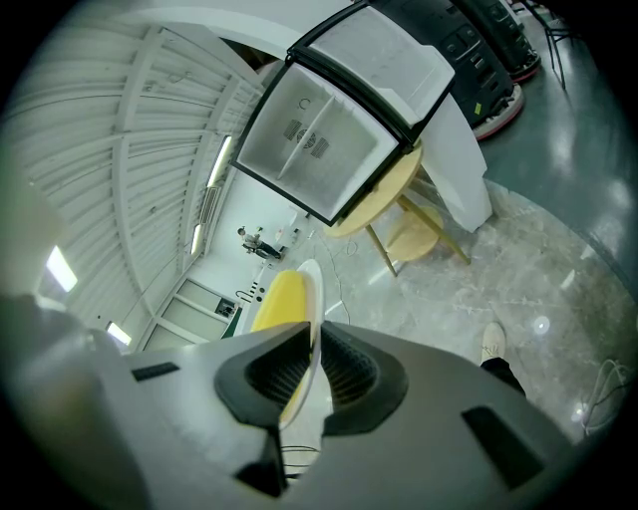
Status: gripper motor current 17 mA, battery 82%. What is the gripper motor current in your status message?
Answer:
The gripper motor current is 17 mA.
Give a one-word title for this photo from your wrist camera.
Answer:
Workshop
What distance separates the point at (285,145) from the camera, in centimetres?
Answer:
58.9 cm from the camera.
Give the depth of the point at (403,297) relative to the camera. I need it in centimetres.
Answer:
Looks like 92.9 cm.
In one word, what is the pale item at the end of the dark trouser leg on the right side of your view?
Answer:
Shoe
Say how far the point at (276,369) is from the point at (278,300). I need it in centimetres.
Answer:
Somewhere around 6.8 cm.
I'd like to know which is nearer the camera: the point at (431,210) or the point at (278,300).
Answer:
Closer: the point at (278,300)
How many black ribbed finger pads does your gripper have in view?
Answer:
There are two black ribbed finger pads.
